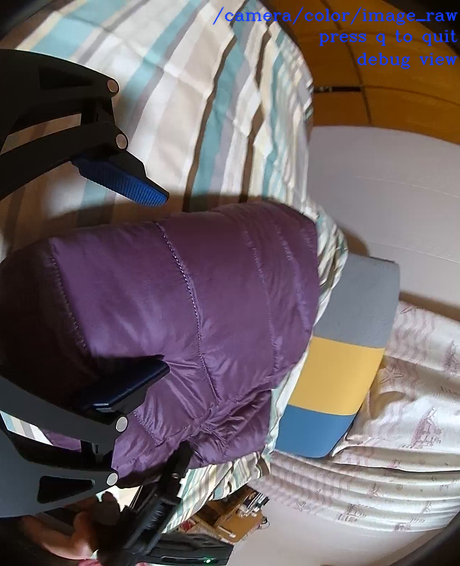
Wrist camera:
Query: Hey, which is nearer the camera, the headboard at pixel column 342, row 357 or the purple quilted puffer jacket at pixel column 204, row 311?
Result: the purple quilted puffer jacket
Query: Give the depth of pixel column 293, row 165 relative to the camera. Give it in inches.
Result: 12.4 in
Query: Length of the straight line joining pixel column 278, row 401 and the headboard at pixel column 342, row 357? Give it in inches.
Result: 13.8 in
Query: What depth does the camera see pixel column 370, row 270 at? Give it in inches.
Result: 30.0 in
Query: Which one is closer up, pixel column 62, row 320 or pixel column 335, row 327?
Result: pixel column 62, row 320
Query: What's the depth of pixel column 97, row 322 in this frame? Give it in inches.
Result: 3.2 in
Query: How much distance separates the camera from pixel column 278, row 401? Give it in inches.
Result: 34.6 in
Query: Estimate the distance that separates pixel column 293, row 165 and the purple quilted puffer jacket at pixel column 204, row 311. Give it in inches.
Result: 12.7 in
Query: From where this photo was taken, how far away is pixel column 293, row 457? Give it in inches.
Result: 37.3 in
